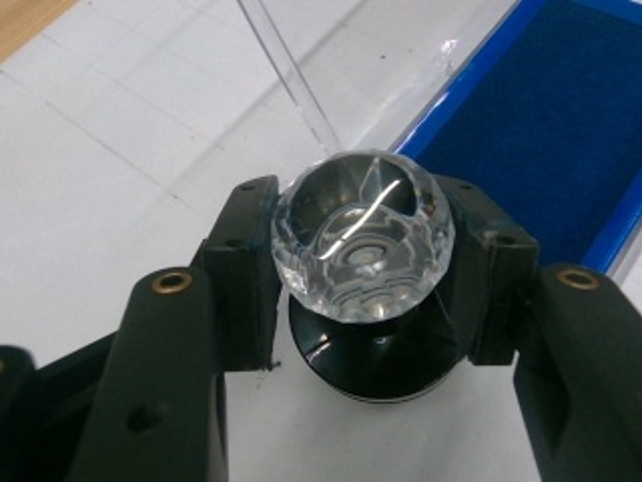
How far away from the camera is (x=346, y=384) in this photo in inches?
4.09

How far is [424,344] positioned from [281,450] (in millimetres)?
69

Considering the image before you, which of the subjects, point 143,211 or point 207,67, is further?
point 207,67

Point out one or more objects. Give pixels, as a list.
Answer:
- stamp [362,242]

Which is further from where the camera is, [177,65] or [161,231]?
[177,65]

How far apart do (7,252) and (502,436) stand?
210mm

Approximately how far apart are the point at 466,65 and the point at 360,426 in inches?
5.66

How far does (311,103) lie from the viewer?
0.660ft

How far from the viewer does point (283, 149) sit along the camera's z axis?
7.59 inches

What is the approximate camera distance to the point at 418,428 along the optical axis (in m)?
0.138

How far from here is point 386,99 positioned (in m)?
0.195

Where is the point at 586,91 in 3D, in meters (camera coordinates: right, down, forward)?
(0.102, -0.057, 0.164)

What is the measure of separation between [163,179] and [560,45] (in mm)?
177

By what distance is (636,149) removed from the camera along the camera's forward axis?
151mm

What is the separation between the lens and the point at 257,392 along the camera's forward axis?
5.94 inches

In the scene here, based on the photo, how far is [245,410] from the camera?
0.489 feet

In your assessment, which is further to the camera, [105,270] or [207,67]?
[207,67]

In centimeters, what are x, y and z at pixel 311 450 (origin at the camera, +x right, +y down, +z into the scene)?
(-0.3, 6.8, 14.0)
